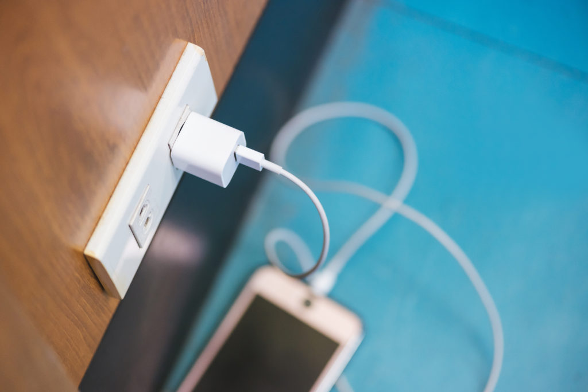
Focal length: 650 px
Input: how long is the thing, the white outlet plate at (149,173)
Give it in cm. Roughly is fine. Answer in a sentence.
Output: From one end to the other, the white outlet plate at (149,173) is roughly 12cm.
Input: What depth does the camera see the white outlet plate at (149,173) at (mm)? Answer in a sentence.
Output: Along the camera's viewing axis, the white outlet plate at (149,173) is 292mm out.
